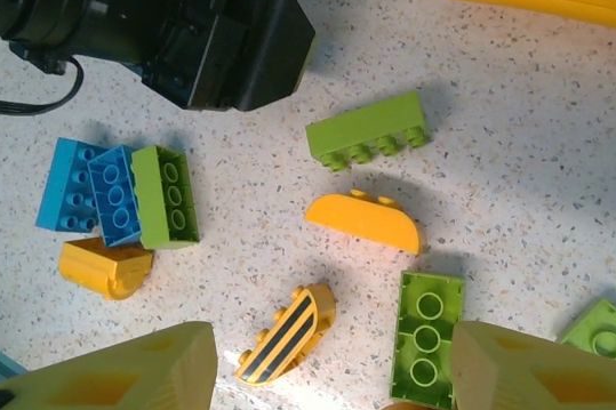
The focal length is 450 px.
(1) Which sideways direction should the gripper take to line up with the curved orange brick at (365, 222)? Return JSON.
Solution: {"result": "right"}
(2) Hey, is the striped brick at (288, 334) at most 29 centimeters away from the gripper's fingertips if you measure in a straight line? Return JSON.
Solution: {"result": true}
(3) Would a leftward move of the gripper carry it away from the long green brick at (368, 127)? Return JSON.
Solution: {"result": true}
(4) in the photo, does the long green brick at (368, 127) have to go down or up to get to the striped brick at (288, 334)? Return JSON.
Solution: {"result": "down"}
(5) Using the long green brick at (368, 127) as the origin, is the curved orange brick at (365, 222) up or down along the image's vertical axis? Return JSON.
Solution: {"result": "down"}
